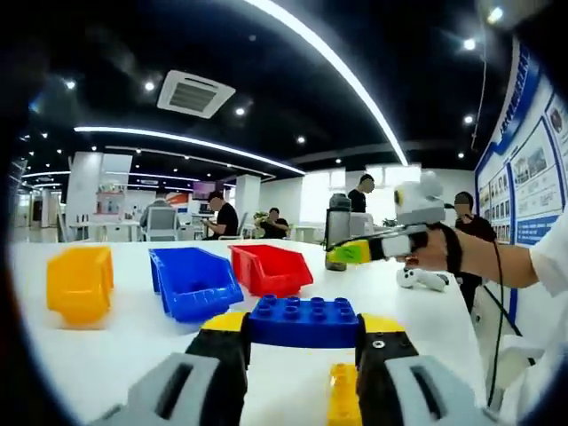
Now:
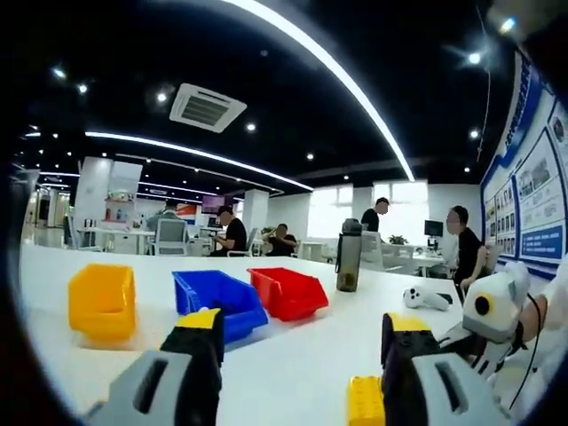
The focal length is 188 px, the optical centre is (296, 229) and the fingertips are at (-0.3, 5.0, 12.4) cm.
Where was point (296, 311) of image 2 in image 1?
[278, 288]
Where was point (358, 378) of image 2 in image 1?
[342, 366]
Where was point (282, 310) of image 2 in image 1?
[263, 287]
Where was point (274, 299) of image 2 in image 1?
[254, 275]
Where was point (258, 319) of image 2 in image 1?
[234, 296]
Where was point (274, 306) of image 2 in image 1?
[254, 283]
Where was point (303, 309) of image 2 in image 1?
[285, 286]
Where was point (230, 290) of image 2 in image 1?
[207, 267]
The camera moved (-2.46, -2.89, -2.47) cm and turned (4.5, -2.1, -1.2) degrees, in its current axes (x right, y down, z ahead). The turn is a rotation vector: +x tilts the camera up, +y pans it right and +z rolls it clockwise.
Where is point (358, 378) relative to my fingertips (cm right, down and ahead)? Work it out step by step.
Match in image 1: (342, 366)
Lens distortion: too large to triangulate
Depth by eye ≈ 14.5 cm
Right of the camera ≈ 6.7 cm
Down from the camera ≈ 16.0 cm
Offset = (right, down, depth) − fingertips = (6.7, 16.0, 14.5) − (-0.3, 5.0, 12.4) = (7.0, 11.0, 2.1) cm
Between the fingers? no
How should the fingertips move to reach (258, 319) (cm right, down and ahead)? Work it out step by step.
Match in image 1: (234, 296)
Lens distortion: too large to triangulate
Depth by eye ≈ 26.8 cm
Right of the camera ≈ -5.9 cm
Down from the camera ≈ 14.3 cm
Offset = (right, down, depth) − fingertips = (-5.9, 14.3, 26.8) − (-0.3, 5.0, 12.4) = (-5.6, 9.3, 14.4) cm
Between the fingers? no
